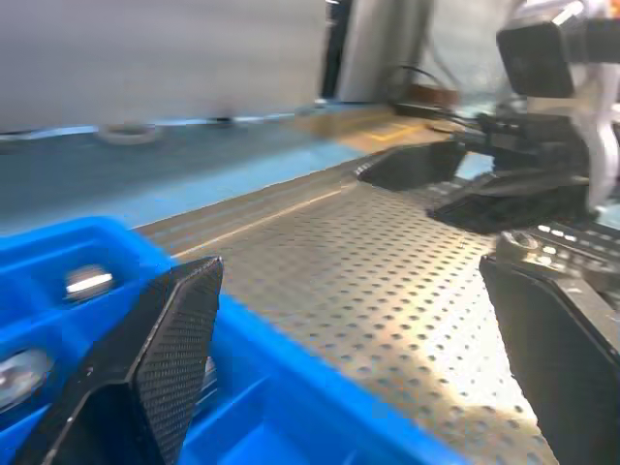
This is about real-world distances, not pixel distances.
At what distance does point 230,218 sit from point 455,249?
0.245 metres

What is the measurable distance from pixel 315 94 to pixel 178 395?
885mm

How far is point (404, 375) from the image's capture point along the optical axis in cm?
25.5

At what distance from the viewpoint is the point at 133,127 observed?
0.616m

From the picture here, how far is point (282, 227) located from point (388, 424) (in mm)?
280

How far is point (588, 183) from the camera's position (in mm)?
188

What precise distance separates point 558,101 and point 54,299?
32.5cm

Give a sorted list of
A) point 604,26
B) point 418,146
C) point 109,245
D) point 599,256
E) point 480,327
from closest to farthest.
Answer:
point 604,26 → point 418,146 → point 109,245 → point 480,327 → point 599,256

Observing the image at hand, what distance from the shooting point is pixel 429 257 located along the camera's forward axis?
1.306 feet

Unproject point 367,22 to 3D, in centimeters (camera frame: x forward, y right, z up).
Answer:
(94.4, 14.0, 53.2)

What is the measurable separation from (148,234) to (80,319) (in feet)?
0.367

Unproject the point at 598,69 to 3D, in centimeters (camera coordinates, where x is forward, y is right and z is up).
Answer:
(18.7, 14.3, 8.3)

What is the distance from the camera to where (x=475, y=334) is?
299 mm

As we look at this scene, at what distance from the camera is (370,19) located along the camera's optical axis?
0.946 m

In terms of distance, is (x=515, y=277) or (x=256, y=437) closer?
(x=515, y=277)

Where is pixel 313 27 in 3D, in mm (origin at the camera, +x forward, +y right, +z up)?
(791, 4, 435)

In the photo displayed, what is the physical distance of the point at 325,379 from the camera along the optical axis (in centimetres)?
17.9

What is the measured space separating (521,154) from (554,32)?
60 mm

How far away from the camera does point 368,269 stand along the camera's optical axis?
36.5 cm

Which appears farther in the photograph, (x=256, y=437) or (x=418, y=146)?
(x=418, y=146)

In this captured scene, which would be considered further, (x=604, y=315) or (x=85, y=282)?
(x=85, y=282)

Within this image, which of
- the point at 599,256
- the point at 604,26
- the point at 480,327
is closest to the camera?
the point at 604,26

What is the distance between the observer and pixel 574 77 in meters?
0.188
